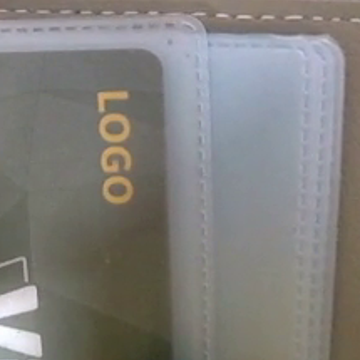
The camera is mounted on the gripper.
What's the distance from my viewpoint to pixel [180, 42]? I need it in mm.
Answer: Pixel [180, 42] appears at a camera distance of 81 mm.
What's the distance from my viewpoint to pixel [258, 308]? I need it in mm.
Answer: Pixel [258, 308] appears at a camera distance of 88 mm.
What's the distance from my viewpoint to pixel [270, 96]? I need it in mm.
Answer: Pixel [270, 96] appears at a camera distance of 81 mm.
